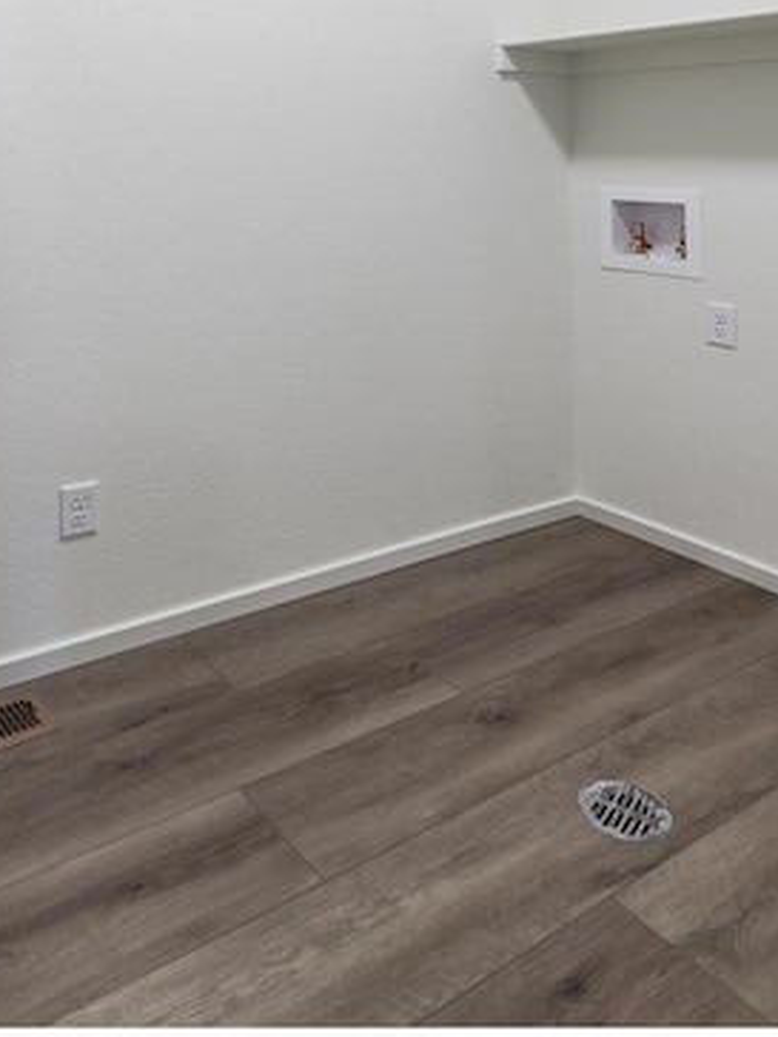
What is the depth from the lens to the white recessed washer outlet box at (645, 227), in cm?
274.0
